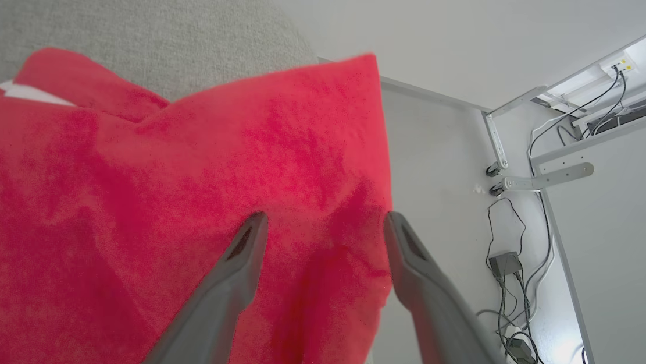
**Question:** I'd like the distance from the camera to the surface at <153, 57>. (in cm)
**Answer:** about 20.9 cm

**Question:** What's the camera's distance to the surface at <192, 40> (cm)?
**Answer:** about 23.4 cm

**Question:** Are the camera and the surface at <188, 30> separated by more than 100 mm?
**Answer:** yes

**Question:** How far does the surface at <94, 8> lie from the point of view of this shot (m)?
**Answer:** about 0.198 m

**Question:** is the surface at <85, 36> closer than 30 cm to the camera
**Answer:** yes

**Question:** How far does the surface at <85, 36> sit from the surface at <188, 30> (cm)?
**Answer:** about 7.7 cm

